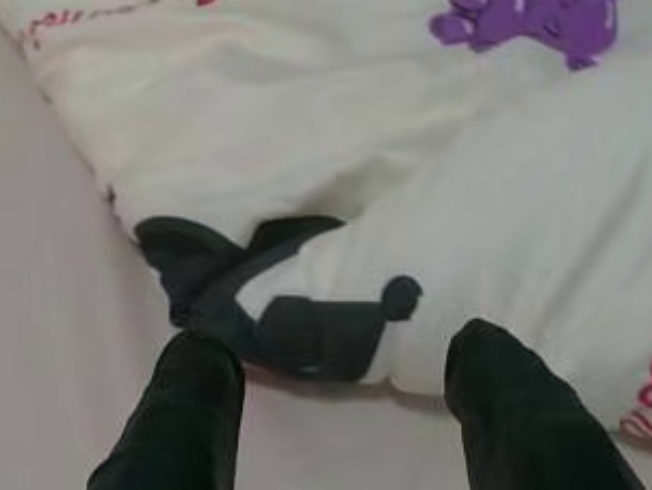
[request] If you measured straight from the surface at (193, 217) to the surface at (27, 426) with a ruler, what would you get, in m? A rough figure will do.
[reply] 0.13 m
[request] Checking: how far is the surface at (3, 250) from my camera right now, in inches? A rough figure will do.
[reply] 20 in
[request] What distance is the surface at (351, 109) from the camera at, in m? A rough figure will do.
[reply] 0.45 m
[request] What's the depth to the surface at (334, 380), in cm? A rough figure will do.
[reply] 39 cm
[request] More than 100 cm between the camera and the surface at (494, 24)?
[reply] no
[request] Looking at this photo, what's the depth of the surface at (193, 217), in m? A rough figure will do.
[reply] 0.43 m
